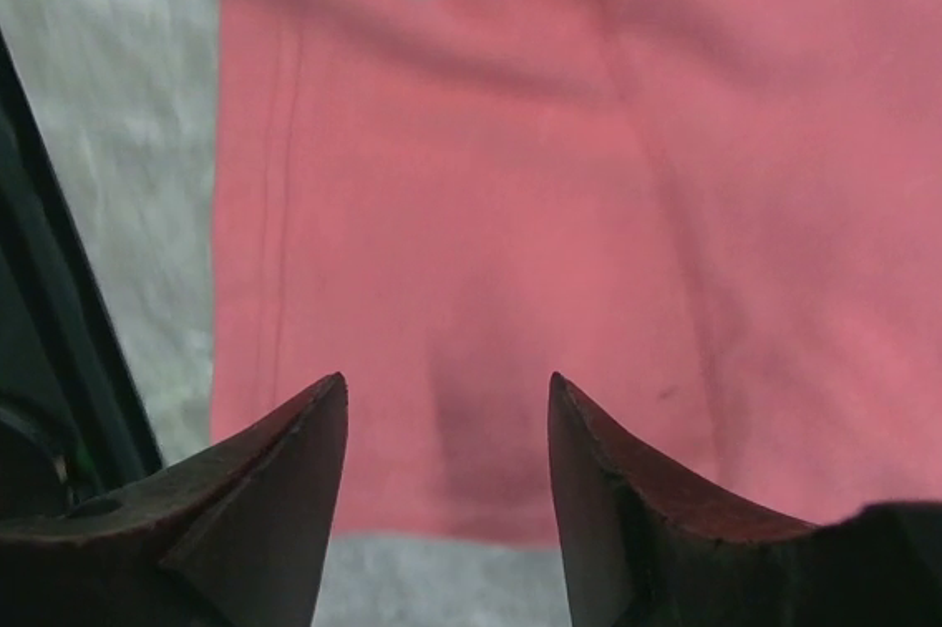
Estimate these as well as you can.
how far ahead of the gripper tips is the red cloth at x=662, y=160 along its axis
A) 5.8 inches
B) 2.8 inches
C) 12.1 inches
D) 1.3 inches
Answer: B)
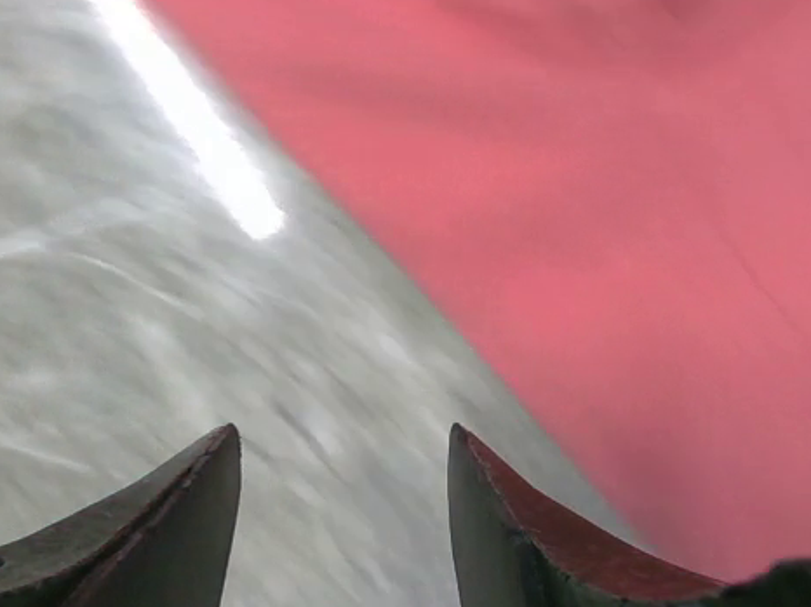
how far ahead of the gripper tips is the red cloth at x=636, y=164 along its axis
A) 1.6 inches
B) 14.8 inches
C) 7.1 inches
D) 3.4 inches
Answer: D)
